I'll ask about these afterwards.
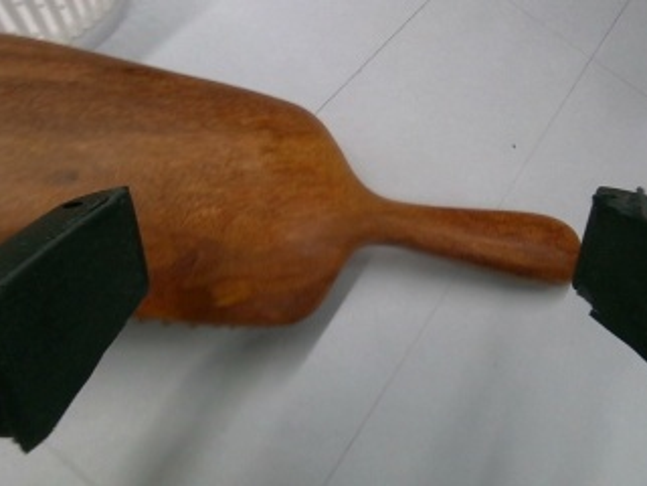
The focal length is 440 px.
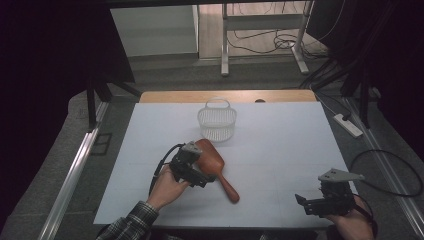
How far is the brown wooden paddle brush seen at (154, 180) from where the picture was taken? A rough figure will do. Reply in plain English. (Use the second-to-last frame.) In camera coordinates, the brown wooden paddle brush seen at (154, 180) has a depth of 12 centimetres.
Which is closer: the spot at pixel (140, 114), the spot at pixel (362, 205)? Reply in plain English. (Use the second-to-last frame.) Looking at the spot at pixel (140, 114) and the spot at pixel (362, 205), the camera sits closer to the spot at pixel (140, 114).
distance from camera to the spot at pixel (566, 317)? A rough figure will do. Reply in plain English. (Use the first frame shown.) The spot at pixel (566, 317) sits 19 centimetres from the camera.
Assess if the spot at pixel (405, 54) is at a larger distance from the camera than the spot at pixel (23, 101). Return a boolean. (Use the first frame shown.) true
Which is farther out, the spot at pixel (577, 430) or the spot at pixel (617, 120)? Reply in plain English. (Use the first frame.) Comparing the spot at pixel (577, 430) with the spot at pixel (617, 120), the object at greater depth is the spot at pixel (617, 120).
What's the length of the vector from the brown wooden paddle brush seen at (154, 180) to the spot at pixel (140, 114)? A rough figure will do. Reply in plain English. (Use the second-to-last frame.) From the brown wooden paddle brush seen at (154, 180) to the spot at pixel (140, 114) it is 2 centimetres.
